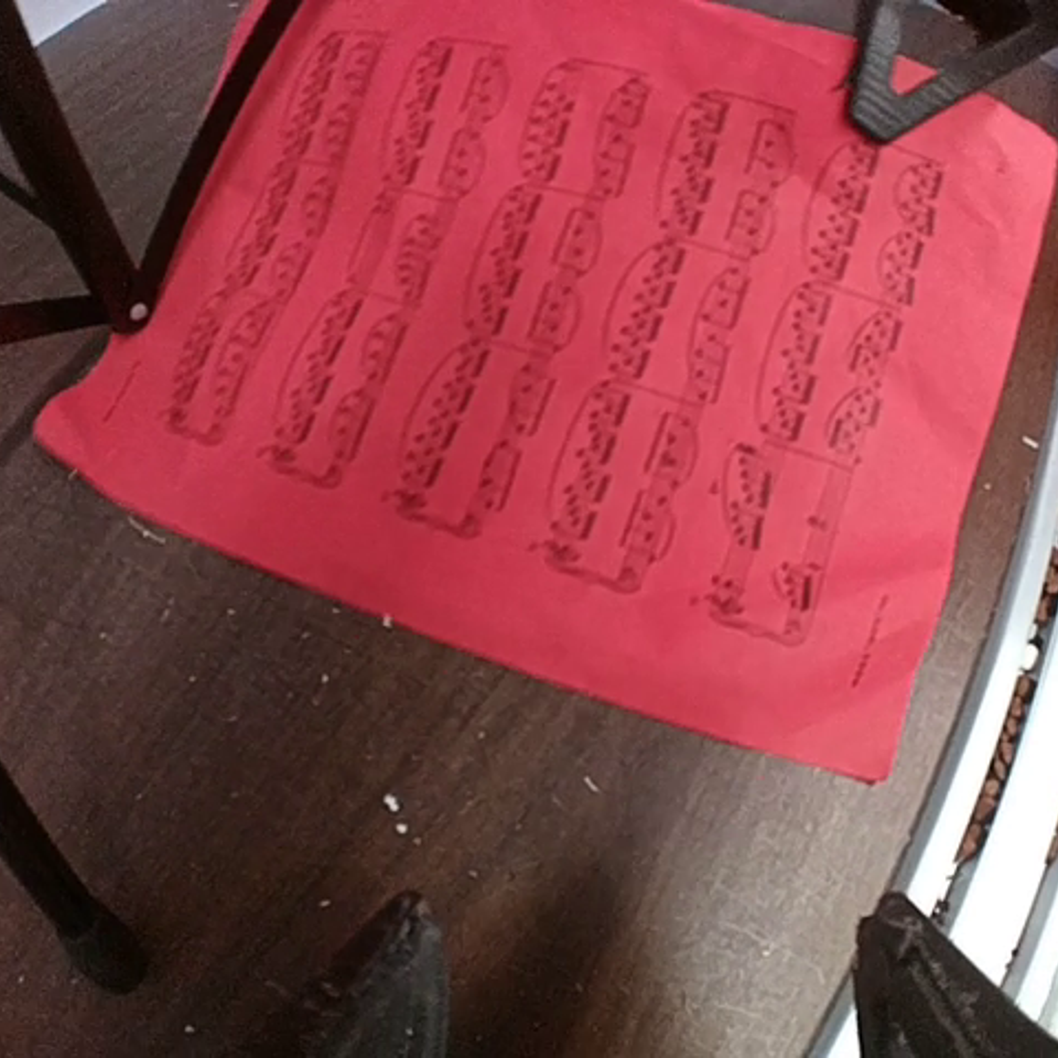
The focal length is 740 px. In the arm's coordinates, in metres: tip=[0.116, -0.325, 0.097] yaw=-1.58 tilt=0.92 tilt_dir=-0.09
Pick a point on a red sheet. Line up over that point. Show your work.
Red sheet: pixel (558, 347)
Spot straight below the gripper: (609, 928)
Error right in the image ≈ -0.021 m
Error up in the image ≈ 0.151 m
Image right, in the arm's axes = (cos(yaw), sin(yaw)) = (cos(-1.58), sin(-1.58)) = (-0.009, -1.000)
Image up, in the arm's axes = (-sin(yaw), cos(yaw)) = (1.000, -0.009)
Move = error right × image right + error up × image up = -0.021 × (-0.009, -1.000) + 0.151 × (1.000, -0.009) = (0.151, 0.020) m
New position = tip + move = (0.116, -0.325) + (0.151, 0.020) = (0.267, -0.305) m
Distance to move = √(0.151² + 0.020²) = 0.152 m
Lined up to begin with (within 0.02 m)? 0.152 ≥ 0.02, so no
